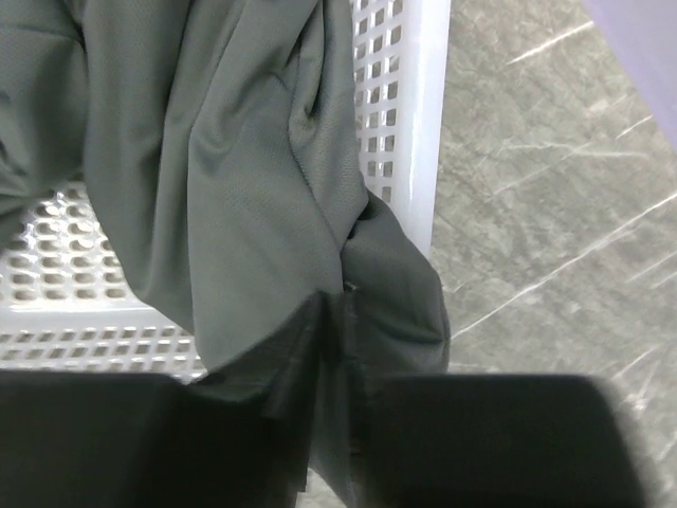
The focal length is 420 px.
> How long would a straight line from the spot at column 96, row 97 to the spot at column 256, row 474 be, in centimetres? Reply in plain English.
The direct distance between the spot at column 96, row 97 and the spot at column 256, row 474 works out to 17.3 centimetres.
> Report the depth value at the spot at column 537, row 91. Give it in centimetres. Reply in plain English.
Looking through the camera, the spot at column 537, row 91 is about 27.4 centimetres away.
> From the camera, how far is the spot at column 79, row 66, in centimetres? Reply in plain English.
In camera coordinates, the spot at column 79, row 66 has a depth of 16.9 centimetres.
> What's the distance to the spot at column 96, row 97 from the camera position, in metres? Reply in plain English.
From where the picture was taken, the spot at column 96, row 97 is about 0.173 metres away.
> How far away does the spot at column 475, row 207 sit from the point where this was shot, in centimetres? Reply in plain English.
Measured from the camera, the spot at column 475, row 207 is 28.2 centimetres away.
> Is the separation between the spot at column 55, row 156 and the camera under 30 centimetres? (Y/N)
Y
